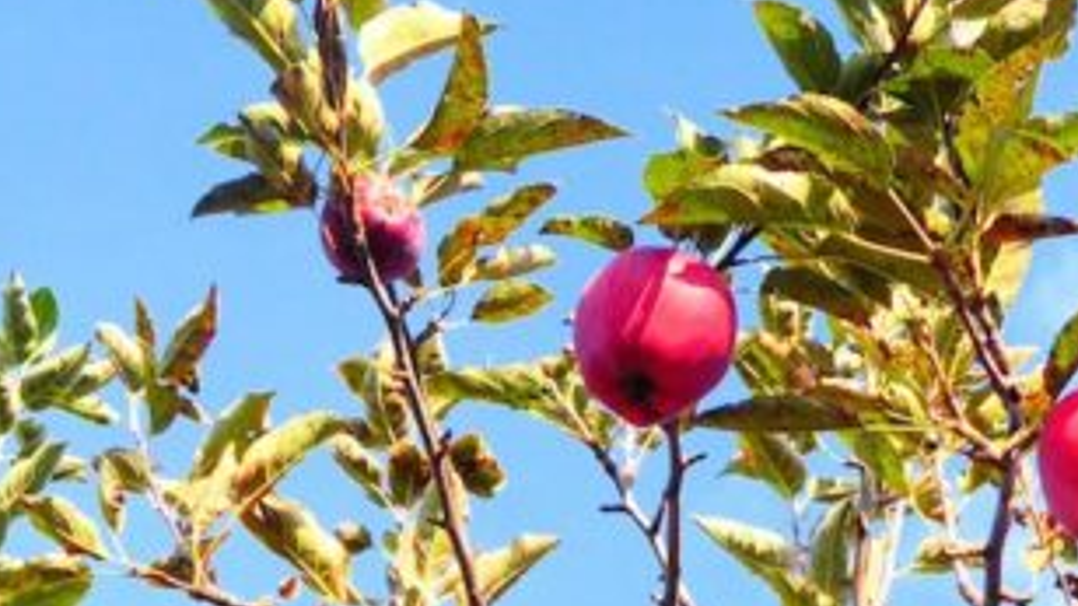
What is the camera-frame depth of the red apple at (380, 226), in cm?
271.9
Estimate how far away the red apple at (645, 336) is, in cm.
276.2
